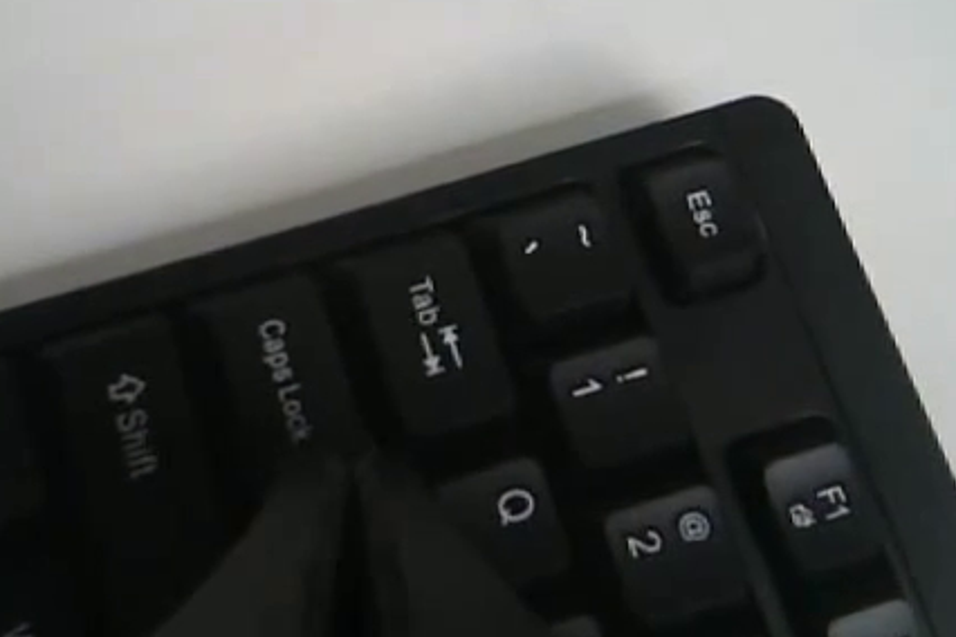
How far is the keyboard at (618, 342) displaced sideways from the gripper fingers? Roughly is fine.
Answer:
Right by 0.03 meters.
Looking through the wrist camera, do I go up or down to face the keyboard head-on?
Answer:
Up.
